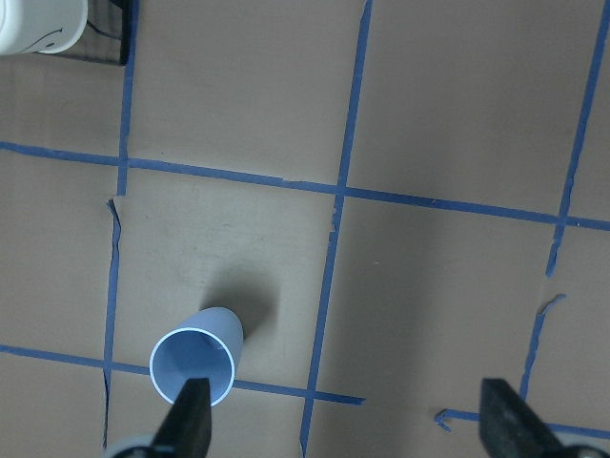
point <456, 398> depth from viewpoint (centimetres): 51.1
point <395, 146> camera depth (centimetres): 47.4
point <204, 375> depth (centimetres): 45.7
point <297, 79> depth (from camera) (centimetres): 46.8
distance point <184, 110> to point <204, 375> (centimetres): 28.2
point <184, 110> observed depth (centimetres): 47.6
distance between point <360, 309> and point <297, 79> (centimetres): 26.2
